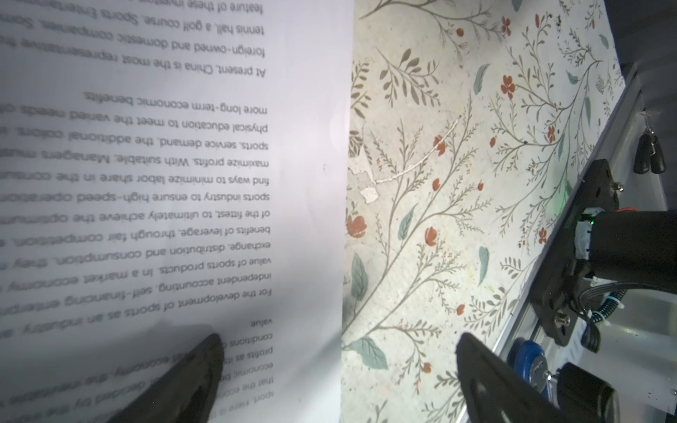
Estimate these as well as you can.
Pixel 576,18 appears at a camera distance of 0.25 metres.
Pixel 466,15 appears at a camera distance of 0.17 metres.
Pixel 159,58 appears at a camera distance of 0.09 metres.
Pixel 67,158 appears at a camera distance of 0.08 metres.
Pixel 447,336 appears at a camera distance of 0.16 metres.
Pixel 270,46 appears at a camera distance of 0.11 metres.
